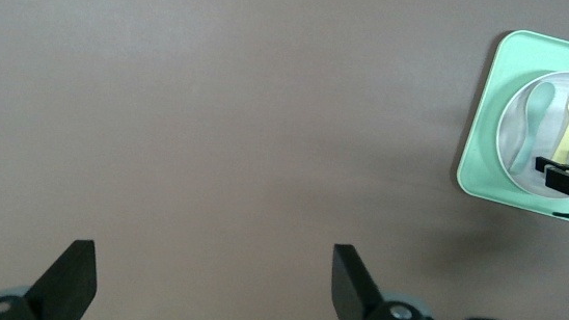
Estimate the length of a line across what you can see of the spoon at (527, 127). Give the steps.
Actual span ≈ 14.5 cm
Opposite edges: (510, 172), (546, 82)
Apparent span = √((546 − 510)² + (172 − 82)²) = 97 px
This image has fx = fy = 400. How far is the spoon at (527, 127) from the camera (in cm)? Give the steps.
Distance from the camera = focal length × actual span / apparent span = 400 × 14.5 / 97 = 59.8 cm
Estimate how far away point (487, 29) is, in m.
0.617
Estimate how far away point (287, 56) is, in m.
0.626
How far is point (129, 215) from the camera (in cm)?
65.2
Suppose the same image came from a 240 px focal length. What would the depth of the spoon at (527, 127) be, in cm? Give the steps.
Distance from the camera = focal length × actual span / apparent span = 240 × 14.5 / 97 = 35.9 cm
